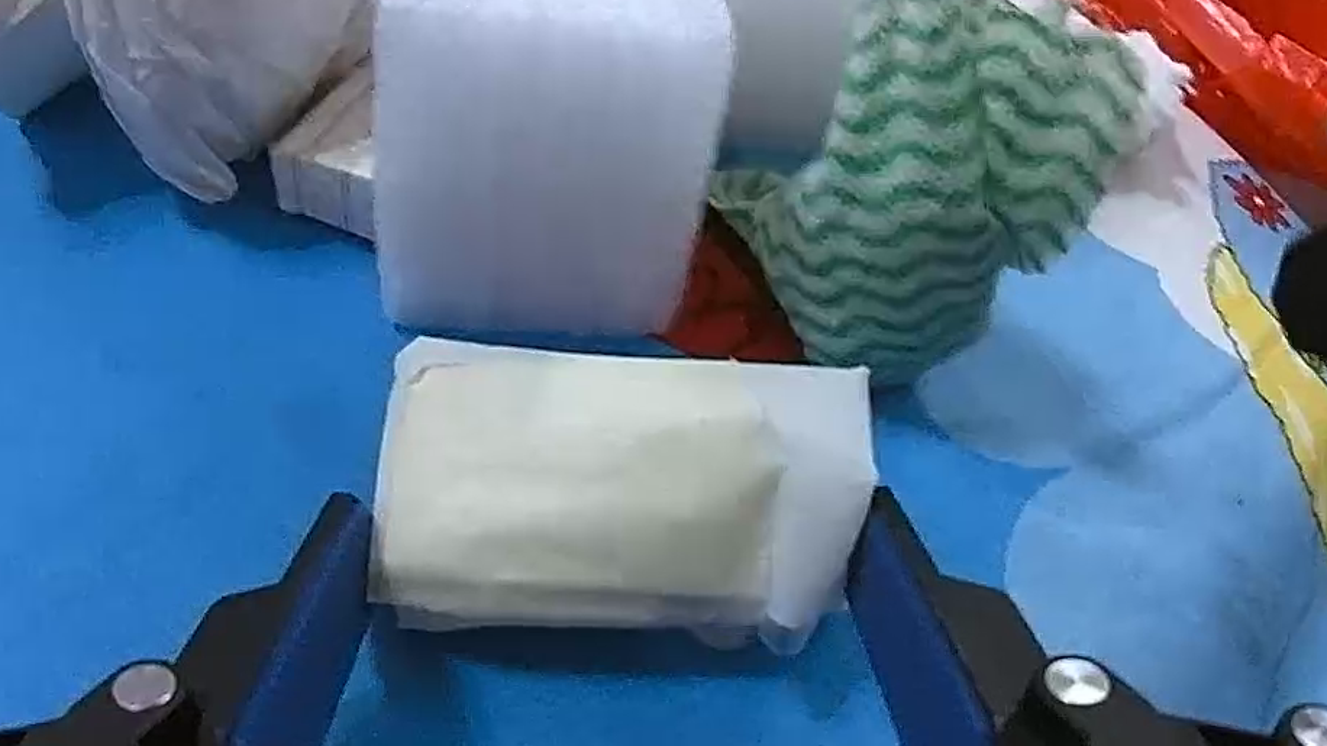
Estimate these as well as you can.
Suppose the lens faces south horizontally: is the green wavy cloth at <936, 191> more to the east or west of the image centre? west
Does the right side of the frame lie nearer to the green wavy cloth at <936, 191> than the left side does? yes
